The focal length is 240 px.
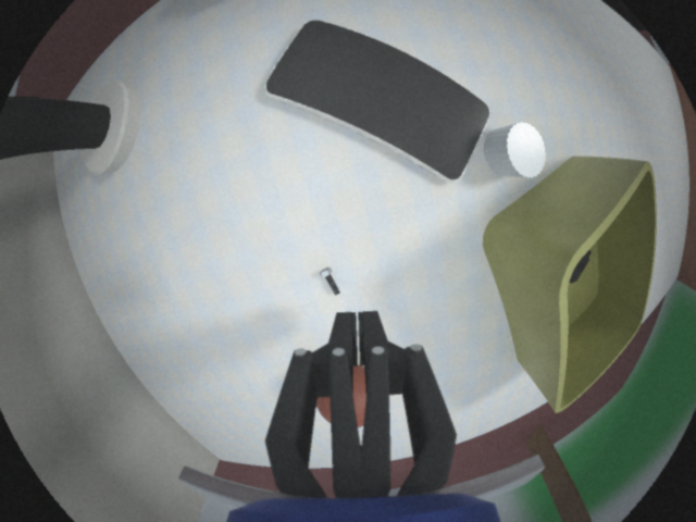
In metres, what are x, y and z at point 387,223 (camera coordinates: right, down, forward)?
(0.026, -0.025, 0.154)

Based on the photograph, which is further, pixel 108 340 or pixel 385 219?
pixel 108 340

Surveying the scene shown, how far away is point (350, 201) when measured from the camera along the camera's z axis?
149mm

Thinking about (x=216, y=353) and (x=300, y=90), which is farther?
(x=216, y=353)

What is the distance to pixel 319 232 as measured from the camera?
0.16 m

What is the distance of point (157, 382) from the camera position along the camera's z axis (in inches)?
8.74

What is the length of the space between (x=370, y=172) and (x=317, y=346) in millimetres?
142

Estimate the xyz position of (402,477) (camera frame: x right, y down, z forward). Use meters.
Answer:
(0.584, 2.305, 1.693)

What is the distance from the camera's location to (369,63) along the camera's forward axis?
0.362ft

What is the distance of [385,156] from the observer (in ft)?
0.46

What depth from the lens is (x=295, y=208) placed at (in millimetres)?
150

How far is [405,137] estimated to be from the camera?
0.418 feet

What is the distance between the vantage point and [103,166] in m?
0.11

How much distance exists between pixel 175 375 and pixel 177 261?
16.6cm

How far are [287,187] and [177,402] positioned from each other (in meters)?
0.34

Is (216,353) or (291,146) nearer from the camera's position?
(291,146)

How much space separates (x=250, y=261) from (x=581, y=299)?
1.146 ft

